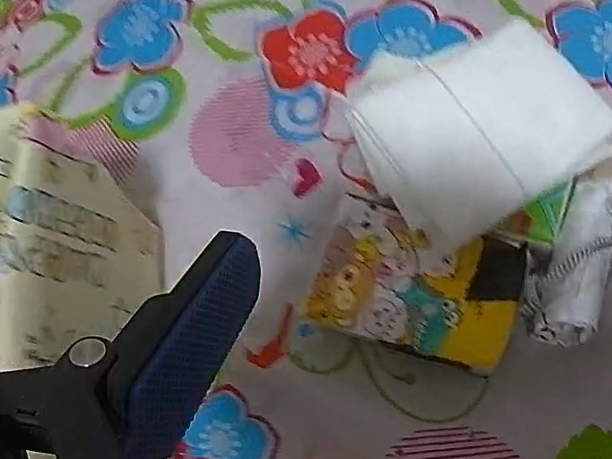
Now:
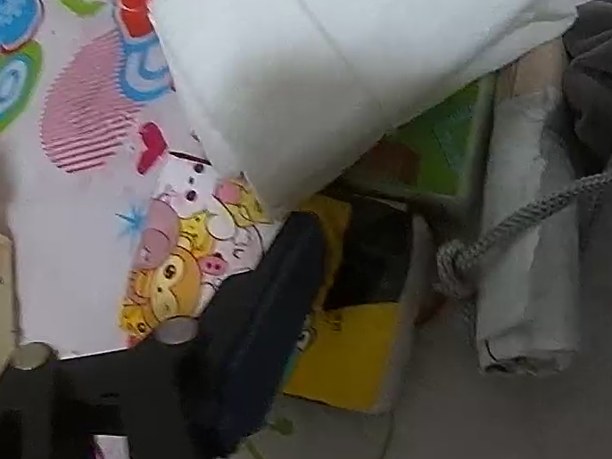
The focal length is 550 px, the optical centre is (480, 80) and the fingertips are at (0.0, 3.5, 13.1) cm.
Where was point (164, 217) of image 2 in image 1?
[343, 238]
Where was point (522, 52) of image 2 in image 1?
[599, 161]
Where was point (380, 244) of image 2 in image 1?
[499, 262]
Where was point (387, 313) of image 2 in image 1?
[509, 307]
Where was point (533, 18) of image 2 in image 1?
[607, 143]
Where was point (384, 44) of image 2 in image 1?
[527, 154]
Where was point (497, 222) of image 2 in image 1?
[567, 254]
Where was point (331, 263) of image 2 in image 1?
[472, 274]
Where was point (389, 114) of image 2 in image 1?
[525, 191]
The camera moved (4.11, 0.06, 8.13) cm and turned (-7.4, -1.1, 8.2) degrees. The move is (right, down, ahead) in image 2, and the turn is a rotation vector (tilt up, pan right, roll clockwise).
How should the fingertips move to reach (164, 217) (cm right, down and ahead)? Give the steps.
Same point in image 1: (343, 238)
Lens distortion: too large to triangulate
Estimated depth ≈ 12.0 cm
Right of the camera ≈ -8.0 cm
Down from the camera ≈ 3.5 cm
Offset = (right, down, depth) - fingertips = (-8.0, 3.5, 12.0) - (0.0, 3.5, 13.1) = (-8.0, 0.0, -1.1) cm
Between the fingers? no
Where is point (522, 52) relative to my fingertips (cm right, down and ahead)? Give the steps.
Same point in image 1: (599, 161)
Lens distortion: small
Without the rotation = (599, 161) rotated by (7.4, 1.1, -8.2) degrees = (614, 71)
Shift in x = 614 - 522 = 92 px
Pixels from centre = 614 - 480 = 134 px
Depth = (focal length × move right - pixels from centre × move ahead) / shift = (550 × 4.11 - 134 × 8.13) / 92 = (2260.5 - 1089.42) / 92 = 1171.08 / 92 = 12.7 cm
Right of the camera = (x - centre x) × depth / focal length = (522 - 480) × 12.7 / 550 = 1.0 cm
Down from the camera = (y - centre y) × depth / focal length = (52 - 80) × 12.7 / 550 = -0.6 cm
Offset = (right, down, depth) - fingertips = (1.0, -0.6, 12.7) - (0.0, 3.5, 13.1) = (1.0, -4.1, -0.4) cm
Between the fingers? no
